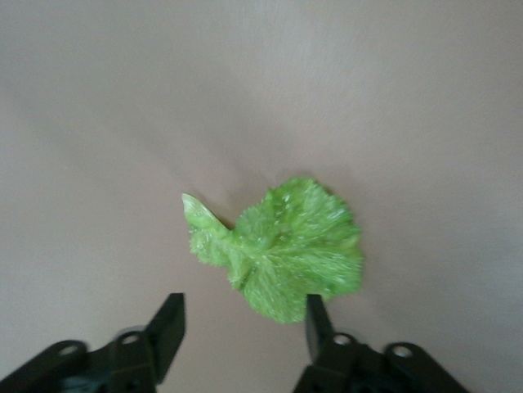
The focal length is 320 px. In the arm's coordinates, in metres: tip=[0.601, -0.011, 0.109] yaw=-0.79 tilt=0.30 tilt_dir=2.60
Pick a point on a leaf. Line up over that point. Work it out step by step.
Leaf: at (287, 250)
Spot straight below the gripper: (289, 252)
Offset right in the picture ~ -0.002 m
Offset up in the picture ~ 0.002 m
Picture right, in the arm's axes = (cos(yaw), sin(yaw)) = (cos(-0.79), sin(-0.79)) = (0.704, -0.710)
Picture up, in the arm's axes = (-sin(yaw), cos(yaw)) = (0.710, 0.704)
Move = offset right * picture right + offset up * picture up = -0.002 * (0.704, -0.710) + 0.002 * (0.710, 0.704) = (0.000, 0.003) m
Goal = tip + move = (0.601, -0.011) + (0.000, 0.003) = (0.601, -0.008) m
Length of the move = sqrt(0.000**2 + 0.003**2) = 0.003 m
Already lined up (within 0.02 m)? 0.003 < 0.02, so yes
